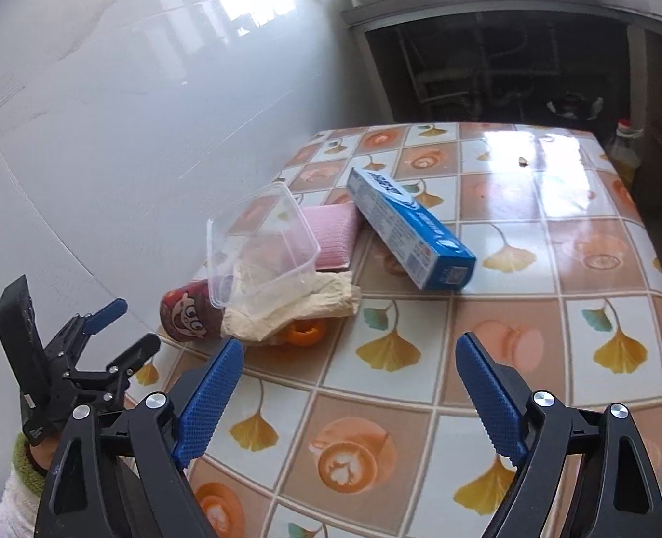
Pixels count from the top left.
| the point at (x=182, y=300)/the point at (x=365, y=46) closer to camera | point at (x=182, y=300) |
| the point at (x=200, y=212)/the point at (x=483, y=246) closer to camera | point at (x=483, y=246) |
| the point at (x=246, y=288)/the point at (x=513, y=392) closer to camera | point at (x=513, y=392) |
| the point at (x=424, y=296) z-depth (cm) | 25.7 |
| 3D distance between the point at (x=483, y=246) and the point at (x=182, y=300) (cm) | 31.4 |
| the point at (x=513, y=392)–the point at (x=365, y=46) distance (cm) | 127.4 |
